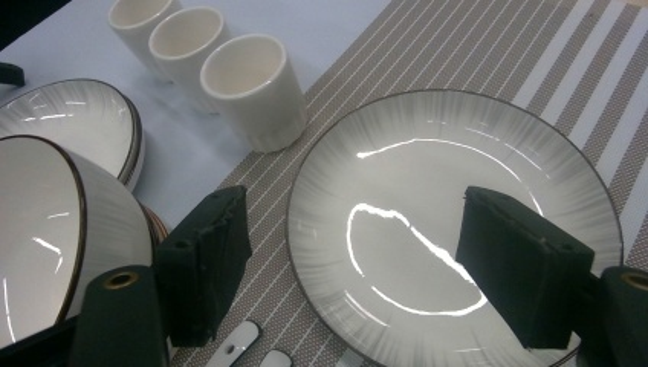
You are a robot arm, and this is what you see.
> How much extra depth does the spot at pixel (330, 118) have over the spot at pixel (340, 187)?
by 1.8 inches
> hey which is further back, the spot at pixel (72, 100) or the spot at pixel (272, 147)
The spot at pixel (72, 100), I'd say.
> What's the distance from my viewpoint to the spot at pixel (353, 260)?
About 8.3 inches.
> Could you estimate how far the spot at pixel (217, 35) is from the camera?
Approximately 9.8 inches.
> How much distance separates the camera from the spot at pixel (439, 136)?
It's about 9.5 inches away.
